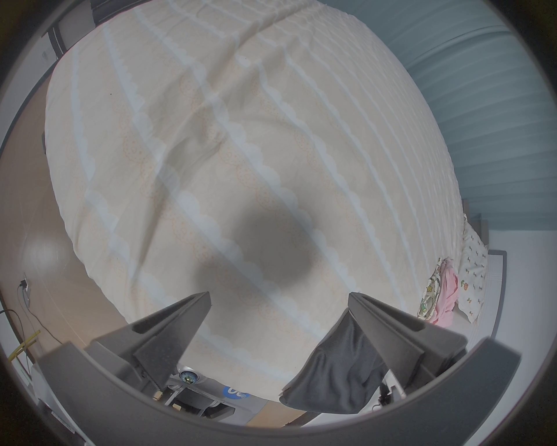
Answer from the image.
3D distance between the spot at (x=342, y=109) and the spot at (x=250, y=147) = 17.5 centimetres.
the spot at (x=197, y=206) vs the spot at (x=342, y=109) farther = The spot at (x=342, y=109).
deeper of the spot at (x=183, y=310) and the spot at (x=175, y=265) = The spot at (x=175, y=265).
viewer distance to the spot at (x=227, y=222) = 13.1 centimetres.
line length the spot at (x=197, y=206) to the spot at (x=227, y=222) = 3.0 centimetres.
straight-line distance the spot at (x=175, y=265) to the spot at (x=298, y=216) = 12.8 centimetres.
